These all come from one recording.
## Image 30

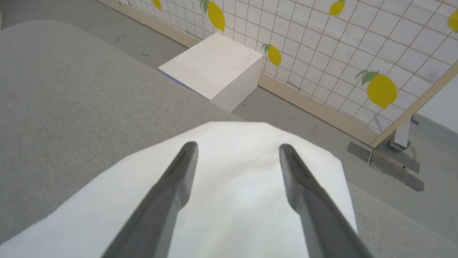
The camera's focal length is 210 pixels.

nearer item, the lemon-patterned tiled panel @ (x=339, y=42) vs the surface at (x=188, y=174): The surface at (x=188, y=174).
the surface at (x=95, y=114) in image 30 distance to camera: 249 mm.
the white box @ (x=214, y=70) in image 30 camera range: 672 mm.
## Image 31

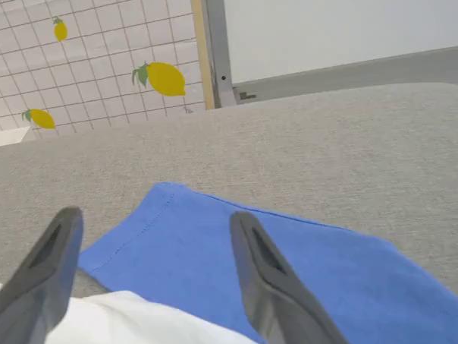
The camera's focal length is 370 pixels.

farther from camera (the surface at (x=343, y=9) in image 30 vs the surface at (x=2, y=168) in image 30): The surface at (x=343, y=9) in image 30.
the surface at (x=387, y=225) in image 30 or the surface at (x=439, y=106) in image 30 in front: The surface at (x=387, y=225) in image 30.
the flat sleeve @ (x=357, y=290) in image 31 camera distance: 208 mm.
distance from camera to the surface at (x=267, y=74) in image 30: 782 mm.
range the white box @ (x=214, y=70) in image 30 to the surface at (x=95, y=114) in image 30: 472 mm.
